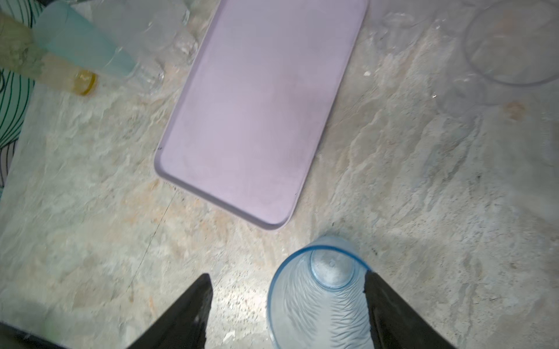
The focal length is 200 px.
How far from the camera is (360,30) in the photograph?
1.010 feet

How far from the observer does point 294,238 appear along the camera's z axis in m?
0.276

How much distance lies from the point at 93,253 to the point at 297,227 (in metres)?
0.386

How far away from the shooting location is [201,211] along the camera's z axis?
31.9cm

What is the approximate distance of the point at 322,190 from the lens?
279 mm

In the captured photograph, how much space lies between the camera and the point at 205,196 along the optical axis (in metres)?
0.321

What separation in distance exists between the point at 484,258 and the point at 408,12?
32.7 centimetres

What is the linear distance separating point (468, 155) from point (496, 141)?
0.035 metres

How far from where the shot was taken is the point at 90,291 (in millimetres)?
348

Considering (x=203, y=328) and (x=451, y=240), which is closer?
(x=203, y=328)

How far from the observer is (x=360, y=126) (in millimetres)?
282

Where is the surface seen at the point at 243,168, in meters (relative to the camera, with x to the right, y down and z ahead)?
(-0.068, -0.005, 0.313)

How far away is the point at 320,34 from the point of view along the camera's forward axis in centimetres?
32.4

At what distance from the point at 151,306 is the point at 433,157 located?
46.3 cm

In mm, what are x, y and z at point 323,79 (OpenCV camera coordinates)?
(58, -134, 308)

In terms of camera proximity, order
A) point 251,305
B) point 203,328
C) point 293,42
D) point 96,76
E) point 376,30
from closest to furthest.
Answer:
1. point 203,328
2. point 251,305
3. point 376,30
4. point 293,42
5. point 96,76

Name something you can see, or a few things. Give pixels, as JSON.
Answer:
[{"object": "blue tumbler", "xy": [317, 302]}]

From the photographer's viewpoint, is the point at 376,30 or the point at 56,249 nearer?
the point at 376,30
